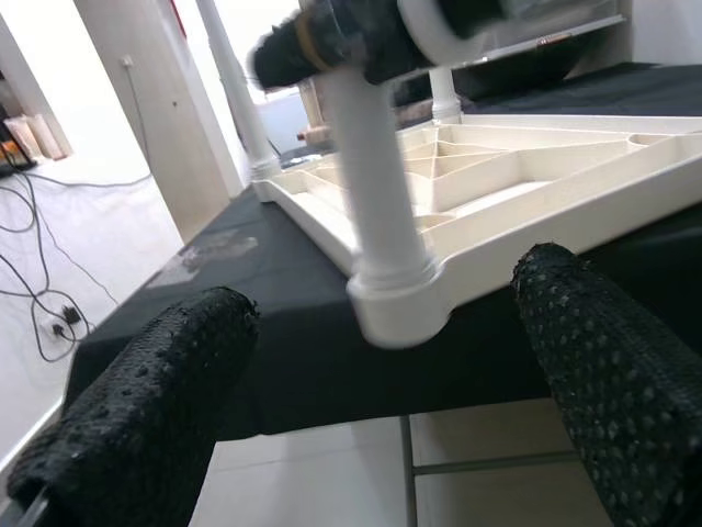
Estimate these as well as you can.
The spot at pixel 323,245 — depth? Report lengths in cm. 42.7 centimetres
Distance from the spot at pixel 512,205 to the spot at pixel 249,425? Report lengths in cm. 26.1 centimetres
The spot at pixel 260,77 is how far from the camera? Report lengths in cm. 20.9 centimetres
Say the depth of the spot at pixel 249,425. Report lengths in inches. 14.1 inches
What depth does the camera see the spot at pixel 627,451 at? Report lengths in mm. 64 millimetres
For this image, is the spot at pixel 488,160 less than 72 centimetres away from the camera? yes
